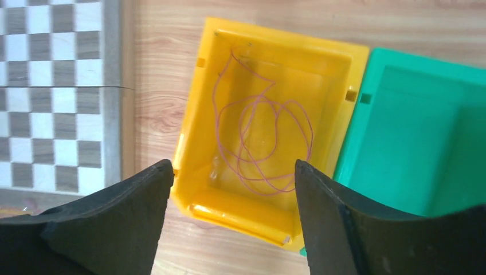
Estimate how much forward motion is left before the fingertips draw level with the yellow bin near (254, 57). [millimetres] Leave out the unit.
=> 127
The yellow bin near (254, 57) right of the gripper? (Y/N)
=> Y
